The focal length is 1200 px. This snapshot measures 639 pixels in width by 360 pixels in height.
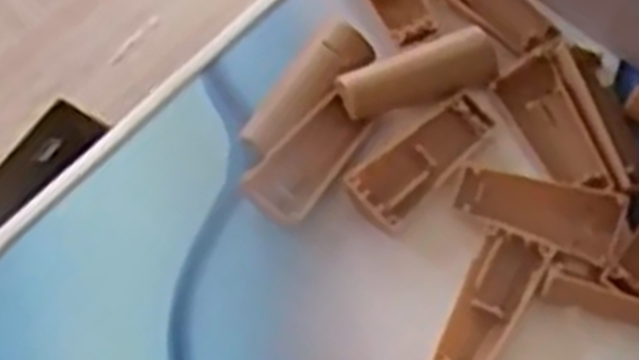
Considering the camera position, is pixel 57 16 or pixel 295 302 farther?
pixel 57 16

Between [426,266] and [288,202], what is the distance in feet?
0.155

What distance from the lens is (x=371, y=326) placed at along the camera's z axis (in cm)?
35.5

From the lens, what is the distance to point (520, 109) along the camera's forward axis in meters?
0.378

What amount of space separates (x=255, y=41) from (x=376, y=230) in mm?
79

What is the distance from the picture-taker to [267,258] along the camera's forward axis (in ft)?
1.187

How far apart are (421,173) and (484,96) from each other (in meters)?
0.034

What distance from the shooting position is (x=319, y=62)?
379 mm

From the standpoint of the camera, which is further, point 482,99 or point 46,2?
point 46,2

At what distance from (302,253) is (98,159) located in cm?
7.3

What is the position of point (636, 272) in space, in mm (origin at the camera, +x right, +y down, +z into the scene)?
(92, 27, 346)

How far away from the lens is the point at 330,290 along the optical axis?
14.13 inches

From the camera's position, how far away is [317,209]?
0.366m

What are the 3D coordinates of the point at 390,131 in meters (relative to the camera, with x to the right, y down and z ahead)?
(0.022, -0.015, 0.371)

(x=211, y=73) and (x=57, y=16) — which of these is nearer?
(x=211, y=73)

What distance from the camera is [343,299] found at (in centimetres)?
35.8

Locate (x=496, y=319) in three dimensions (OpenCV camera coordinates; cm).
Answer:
(5.1, 4.1, 34.6)

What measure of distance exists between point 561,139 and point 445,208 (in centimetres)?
4.5

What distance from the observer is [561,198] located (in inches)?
14.14

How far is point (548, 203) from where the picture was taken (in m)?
0.360

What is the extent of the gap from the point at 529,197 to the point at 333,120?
66 millimetres
